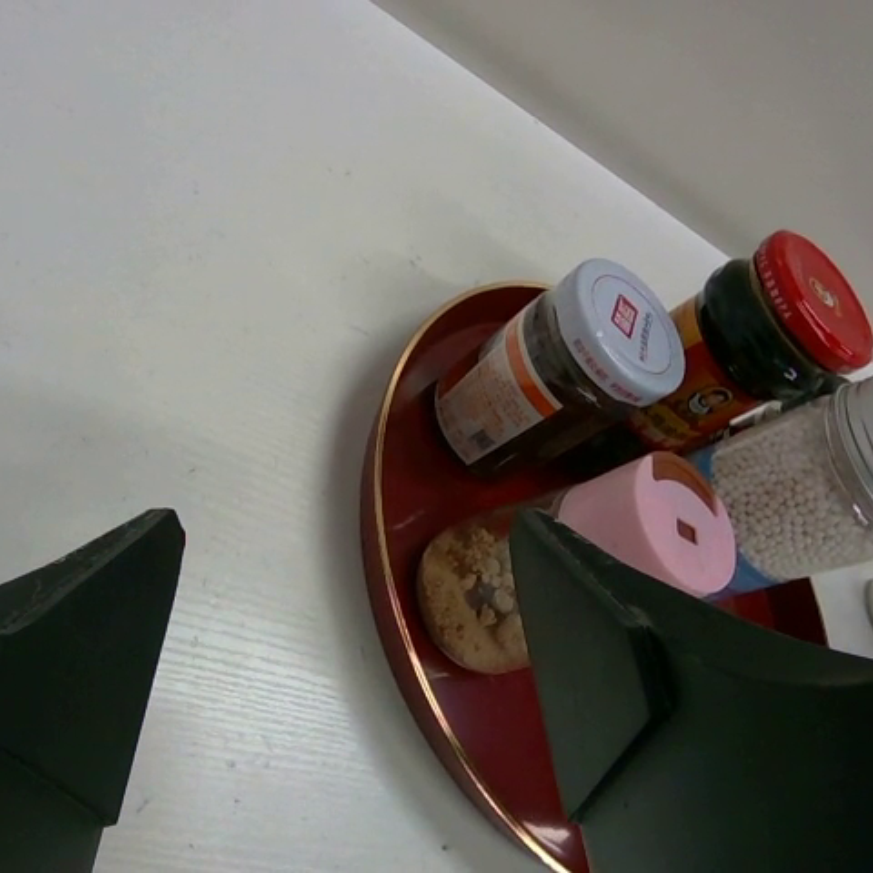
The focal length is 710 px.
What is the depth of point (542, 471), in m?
0.36
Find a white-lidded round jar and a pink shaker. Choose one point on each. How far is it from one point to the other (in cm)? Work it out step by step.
White-lidded round jar: at (848, 481), depth ≈ 22.8 cm
Pink shaker: at (652, 510), depth ≈ 21.1 cm
Gap in the image plane ≈ 7.2 cm
Depth gap = 22.8 - 21.1 = 1.7 cm
Distance = sqrt(gap in the image plane^2 + depth gap^2) = sqrt(7.2^2 + 1.7^2) = 7.4 cm
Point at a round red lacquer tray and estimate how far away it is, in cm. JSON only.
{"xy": [477, 719], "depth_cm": 27.6}
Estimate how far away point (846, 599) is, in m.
0.48
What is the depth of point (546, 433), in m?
0.29
